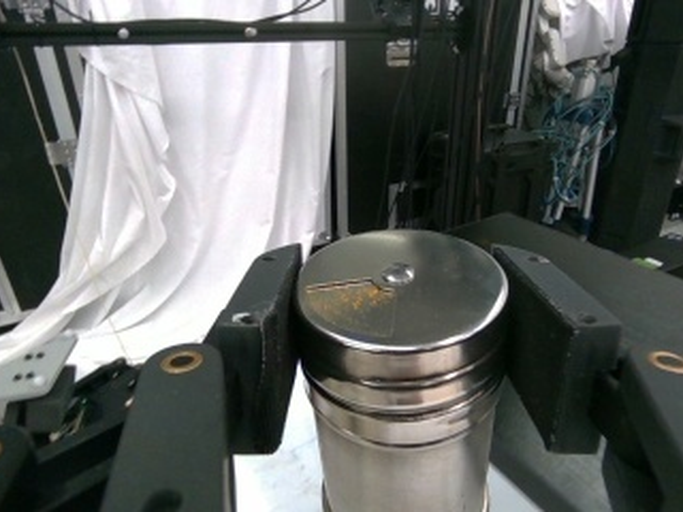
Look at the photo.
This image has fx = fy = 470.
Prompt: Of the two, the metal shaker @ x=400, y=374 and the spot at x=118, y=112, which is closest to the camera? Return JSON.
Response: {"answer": "metal shaker @ x=400, y=374"}

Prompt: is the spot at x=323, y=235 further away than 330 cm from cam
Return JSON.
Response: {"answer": false}

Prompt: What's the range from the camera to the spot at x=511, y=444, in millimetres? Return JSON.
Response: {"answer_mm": 183}

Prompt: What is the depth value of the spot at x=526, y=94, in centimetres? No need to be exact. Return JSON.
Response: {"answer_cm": 240}

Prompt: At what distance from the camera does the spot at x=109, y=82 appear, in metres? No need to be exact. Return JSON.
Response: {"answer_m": 1.44}

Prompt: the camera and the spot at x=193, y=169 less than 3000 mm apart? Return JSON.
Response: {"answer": true}

